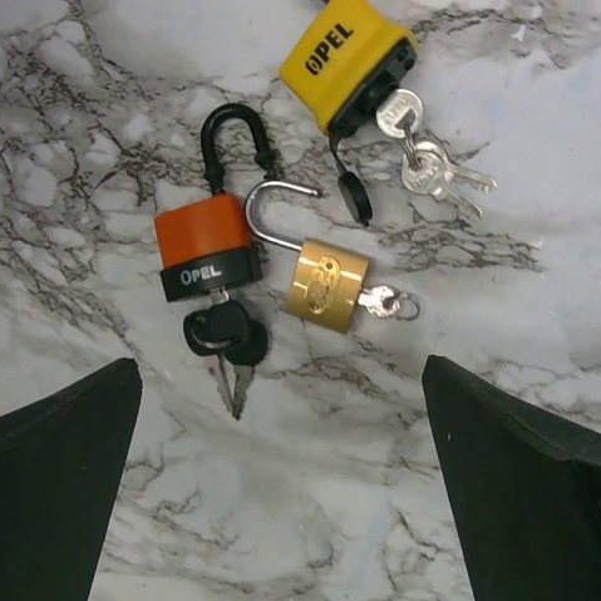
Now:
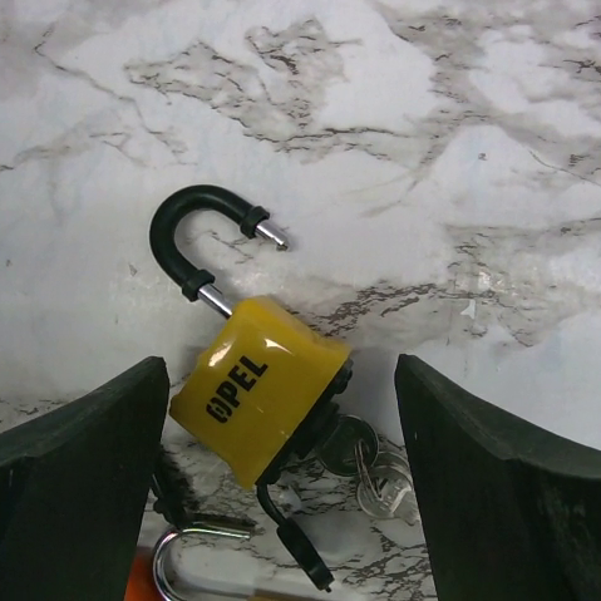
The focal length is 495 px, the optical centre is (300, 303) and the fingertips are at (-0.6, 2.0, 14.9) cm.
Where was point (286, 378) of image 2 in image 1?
[365, 40]
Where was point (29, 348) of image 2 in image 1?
[186, 41]
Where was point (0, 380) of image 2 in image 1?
[163, 64]
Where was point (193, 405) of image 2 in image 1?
[296, 63]
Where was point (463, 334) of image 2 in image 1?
[510, 53]
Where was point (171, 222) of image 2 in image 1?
out of view
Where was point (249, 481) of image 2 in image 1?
[326, 120]
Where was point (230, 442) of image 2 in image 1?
[317, 90]
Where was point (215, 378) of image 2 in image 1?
[315, 40]
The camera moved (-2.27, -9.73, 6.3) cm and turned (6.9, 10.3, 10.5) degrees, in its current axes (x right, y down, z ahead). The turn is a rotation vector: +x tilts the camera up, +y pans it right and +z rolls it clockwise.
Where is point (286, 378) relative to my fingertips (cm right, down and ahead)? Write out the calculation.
Same point in image 1: (365, 40)
Lens distortion: small
Without the rotation = (365, 40) rotated by (-6.9, -10.3, -10.5) degrees = (234, 113)
Parallax in y = 113 - 378 = -265 px
Pixels from centre = 113 - 303 = -190 px
Depth = (focal length · move down - pixels from centre · move ahead) / parallax = (495 · (-9.73) - (-190) · 6.3) / (-265) = (-4816.35 - (-1197)) / (-265) = -3619.35 / (-265) = 13.7 cm
Right of the camera = (x - centre x) · depth / focal length = (286 - 300) · 13.7 / 495 = -0.4 cm
Down from the camera = (y - centre y) · depth / focal length = (378 - 303) · 13.7 / 495 = 2.1 cm
Offset = (right, down, depth) - fingertips = (-0.4, 2.1, 13.7) - (-0.6, 2.0, 14.9) = (0.2, 0.1, -1.2) cm
Between the fingers? yes
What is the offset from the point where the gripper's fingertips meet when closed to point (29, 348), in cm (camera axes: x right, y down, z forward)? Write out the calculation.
Same point in image 1: (186, 41)
Lens distortion: small
Without the rotation = (186, 41) rotated by (-6.9, -10.3, -10.5) degrees = (54, 131)
Parallax in y = 131 - 348 = -217 px
Pixels from centre = 131 - 303 = -172 px
Depth = (focal length · move down - pixels from centre · move ahead) / parallax = (495 · (-9.73) - (-172) · 6.3) / (-217) = (-4816.35 - (-1083.6)) / (-217) = -3732.75 / (-217) = 17.2 cm
Right of the camera = (x - centre x) · depth / focal length = (29 - 300) · 17.2 / 495 = -9.4 cm
Down from the camera = (y - centre y) · depth / focal length = (348 - 303) · 17.2 / 495 = 1.6 cm
Offset = (right, down, depth) - fingertips = (-9.4, 1.6, 17.2) - (-0.6, 2.0, 14.9) = (-8.8, -0.4, 2.3) cm
Between the fingers? no
